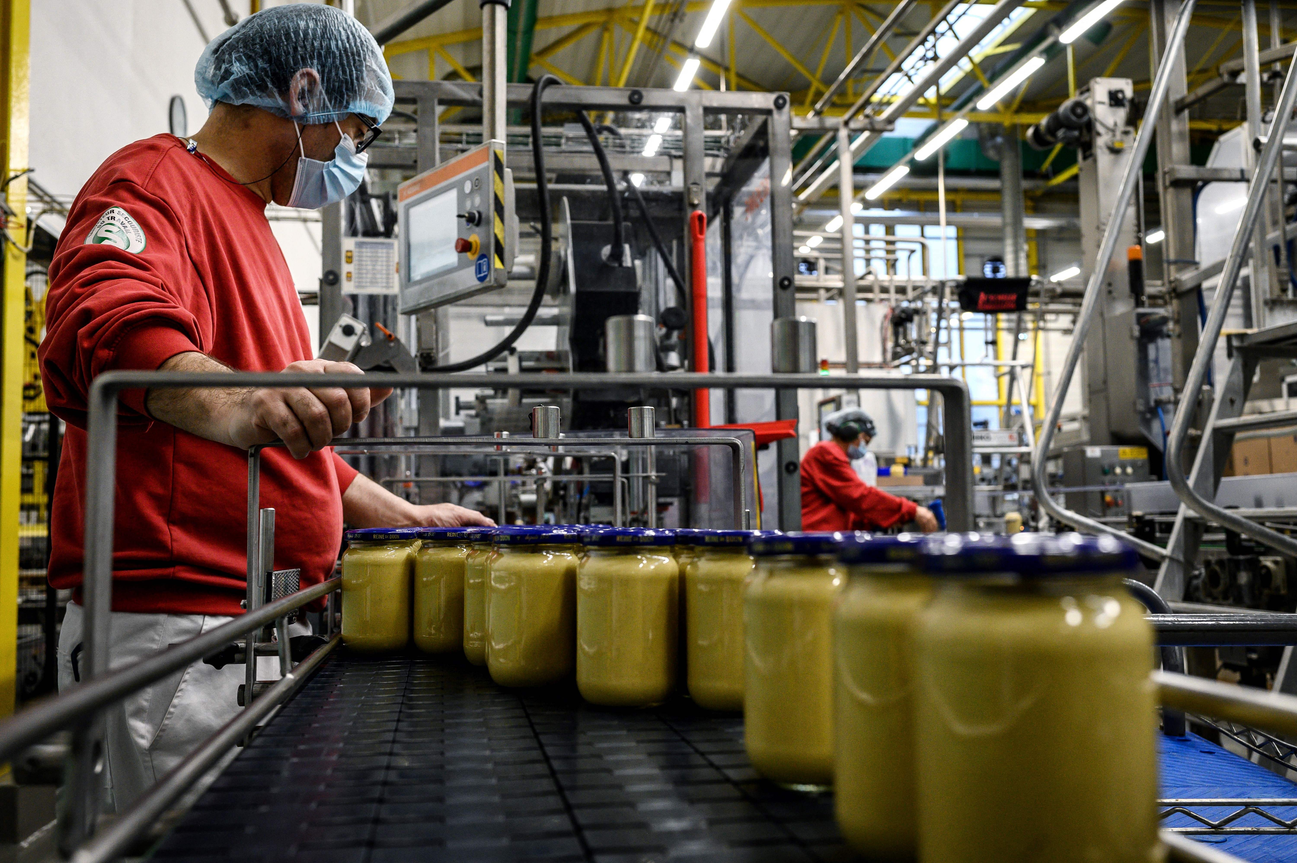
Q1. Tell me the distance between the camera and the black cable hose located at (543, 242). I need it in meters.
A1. It's about 2.74 m away.

